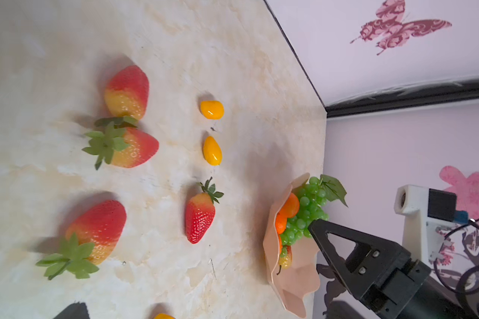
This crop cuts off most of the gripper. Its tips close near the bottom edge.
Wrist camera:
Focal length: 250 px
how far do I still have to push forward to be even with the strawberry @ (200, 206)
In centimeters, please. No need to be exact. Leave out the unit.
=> 20
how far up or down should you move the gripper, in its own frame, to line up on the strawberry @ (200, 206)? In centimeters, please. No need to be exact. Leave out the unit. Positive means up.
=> -8
